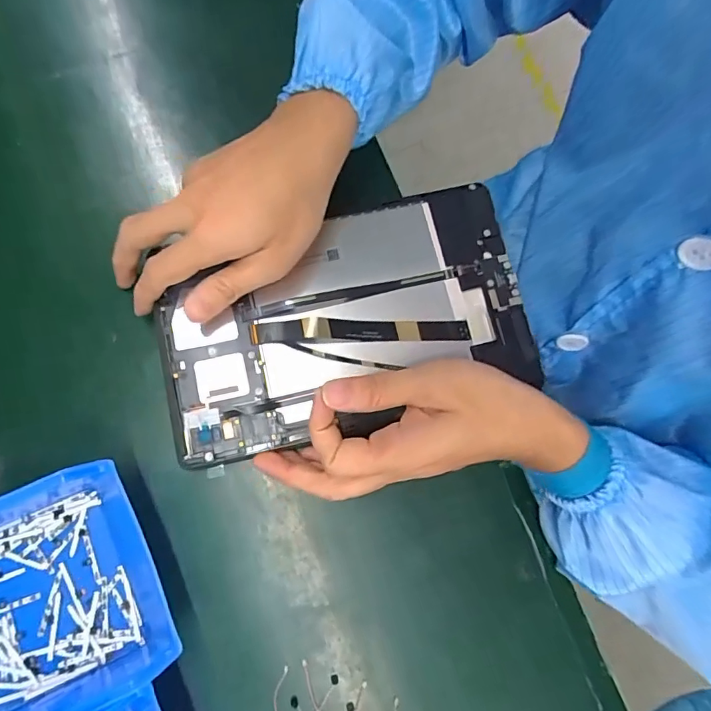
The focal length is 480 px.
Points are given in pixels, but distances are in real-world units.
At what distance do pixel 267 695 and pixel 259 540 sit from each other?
9.3 cm

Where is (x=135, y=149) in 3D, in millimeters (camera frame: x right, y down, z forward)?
(-171, -159, 365)

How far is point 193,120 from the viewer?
0.375m

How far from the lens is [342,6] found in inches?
11.42

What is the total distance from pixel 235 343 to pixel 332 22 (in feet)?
0.670

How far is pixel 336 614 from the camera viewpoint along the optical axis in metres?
0.313

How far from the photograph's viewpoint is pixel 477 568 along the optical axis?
0.330 meters

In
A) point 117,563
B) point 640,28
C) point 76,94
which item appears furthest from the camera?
point 76,94

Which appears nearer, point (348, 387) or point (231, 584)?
point (348, 387)

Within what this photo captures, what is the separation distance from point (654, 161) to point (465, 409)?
0.171 metres

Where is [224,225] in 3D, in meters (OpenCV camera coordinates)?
(-0.077, -0.075, 0.277)

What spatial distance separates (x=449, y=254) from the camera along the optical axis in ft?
1.125

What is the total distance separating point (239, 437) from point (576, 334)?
0.767 ft

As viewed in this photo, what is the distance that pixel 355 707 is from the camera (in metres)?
0.303

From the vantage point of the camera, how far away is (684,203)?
25.4cm

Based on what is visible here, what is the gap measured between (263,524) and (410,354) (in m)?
0.152

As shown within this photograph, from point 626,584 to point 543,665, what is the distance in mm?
90

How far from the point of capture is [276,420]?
1.014ft

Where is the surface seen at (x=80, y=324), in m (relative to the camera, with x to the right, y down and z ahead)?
(-0.202, -0.023, 0.341)

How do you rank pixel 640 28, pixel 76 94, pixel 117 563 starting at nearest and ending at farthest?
1. pixel 640 28
2. pixel 117 563
3. pixel 76 94

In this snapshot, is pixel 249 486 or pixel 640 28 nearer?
pixel 640 28

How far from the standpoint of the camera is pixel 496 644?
322mm

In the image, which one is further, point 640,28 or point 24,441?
point 24,441
